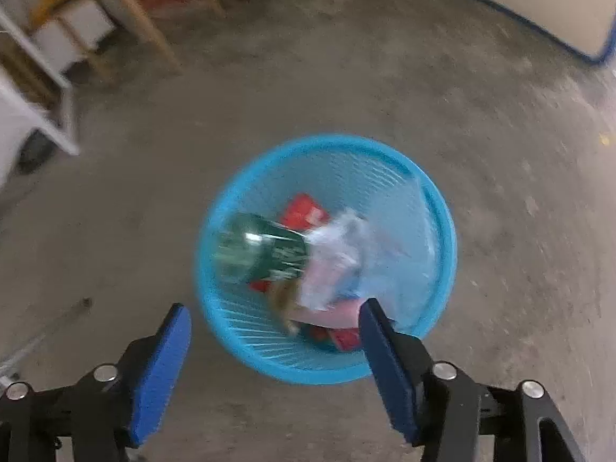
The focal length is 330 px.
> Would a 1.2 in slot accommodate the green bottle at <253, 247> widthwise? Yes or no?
No
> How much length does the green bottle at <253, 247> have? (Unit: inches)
3.6
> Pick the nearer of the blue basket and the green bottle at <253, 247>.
green bottle
